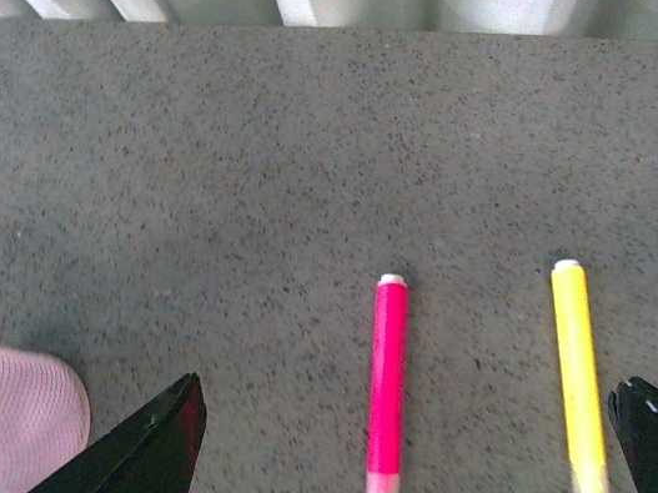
Q: how much distance between gripper fingers and the pink pen at (387, 398)
Use a full sentence.
A: The pink pen at (387, 398) is located 13.9 cm from the end effector's fingertips.
